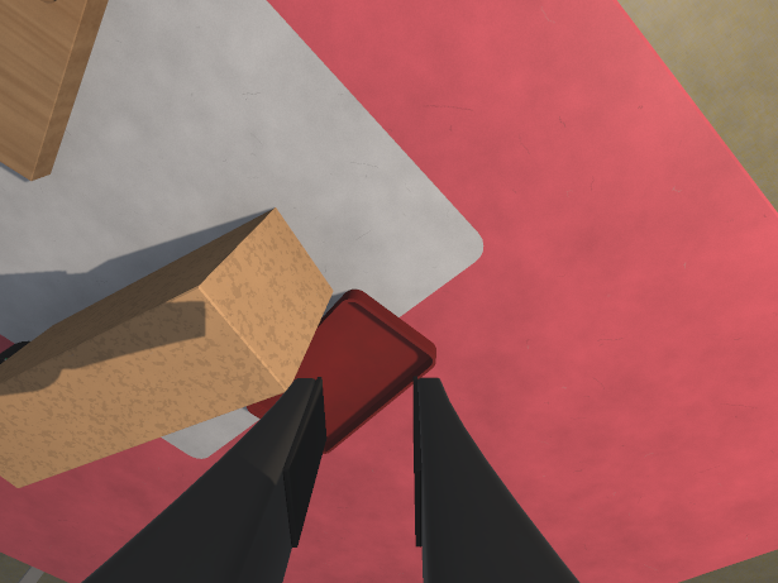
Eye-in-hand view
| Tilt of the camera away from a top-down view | 32 deg |
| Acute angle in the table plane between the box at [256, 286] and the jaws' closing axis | 27 deg |
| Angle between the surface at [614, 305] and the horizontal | 0 deg |
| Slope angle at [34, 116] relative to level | 0 deg |
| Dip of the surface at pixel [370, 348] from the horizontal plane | 0 deg |
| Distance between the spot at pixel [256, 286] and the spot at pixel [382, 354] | 5.2in |
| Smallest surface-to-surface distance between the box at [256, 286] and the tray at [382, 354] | 0.3in |
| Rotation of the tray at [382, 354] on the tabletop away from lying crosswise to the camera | 51 deg |
